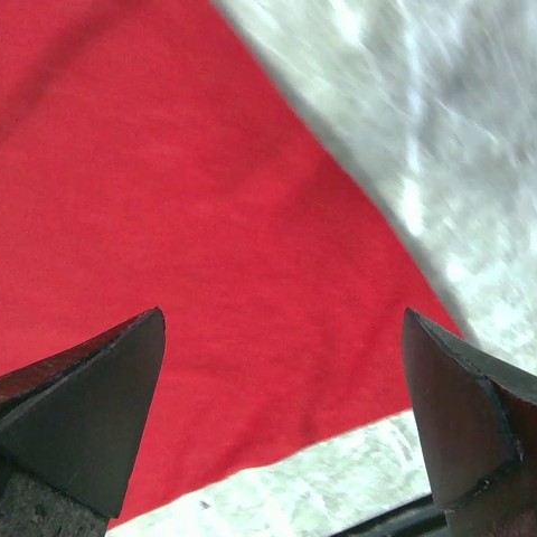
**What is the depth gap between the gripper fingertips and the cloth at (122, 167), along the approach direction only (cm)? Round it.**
8 centimetres

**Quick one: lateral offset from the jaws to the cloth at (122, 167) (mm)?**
left: 76 millimetres

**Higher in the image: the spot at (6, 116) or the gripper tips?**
the spot at (6, 116)

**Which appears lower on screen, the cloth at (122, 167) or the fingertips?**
the fingertips

